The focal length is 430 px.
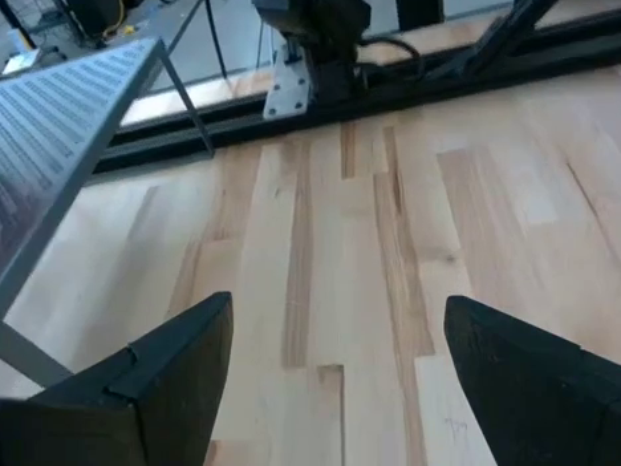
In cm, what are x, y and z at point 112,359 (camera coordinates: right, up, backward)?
(-3.2, -2.1, -6.9)

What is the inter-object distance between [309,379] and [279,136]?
28.8 cm

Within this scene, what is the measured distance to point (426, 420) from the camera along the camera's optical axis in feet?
0.784

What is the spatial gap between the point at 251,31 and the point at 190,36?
0.576 meters

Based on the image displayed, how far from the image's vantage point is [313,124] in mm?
468

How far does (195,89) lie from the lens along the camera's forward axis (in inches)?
24.21

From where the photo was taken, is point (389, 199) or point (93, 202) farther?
point (93, 202)

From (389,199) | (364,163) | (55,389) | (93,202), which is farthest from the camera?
(93,202)

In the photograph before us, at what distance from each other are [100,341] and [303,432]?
0.189 metres

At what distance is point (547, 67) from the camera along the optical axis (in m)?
0.415

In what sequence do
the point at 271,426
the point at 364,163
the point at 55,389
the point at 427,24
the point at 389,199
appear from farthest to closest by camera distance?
the point at 427,24
the point at 364,163
the point at 389,199
the point at 271,426
the point at 55,389

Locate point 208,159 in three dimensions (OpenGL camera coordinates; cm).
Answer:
(-11.4, 8.2, -48.3)

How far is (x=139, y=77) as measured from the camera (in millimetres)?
355

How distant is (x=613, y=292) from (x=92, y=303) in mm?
393

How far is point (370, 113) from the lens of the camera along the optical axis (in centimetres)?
45.5

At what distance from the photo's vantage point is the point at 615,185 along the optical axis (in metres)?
0.316

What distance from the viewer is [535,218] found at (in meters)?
0.314

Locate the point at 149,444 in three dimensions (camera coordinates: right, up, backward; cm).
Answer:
(-2.3, -3.1, -6.1)

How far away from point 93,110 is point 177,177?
165 mm

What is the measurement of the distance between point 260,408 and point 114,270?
0.211 metres

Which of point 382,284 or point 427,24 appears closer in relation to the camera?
point 382,284

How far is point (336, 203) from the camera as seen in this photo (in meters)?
0.379

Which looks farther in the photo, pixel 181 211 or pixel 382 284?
pixel 181 211
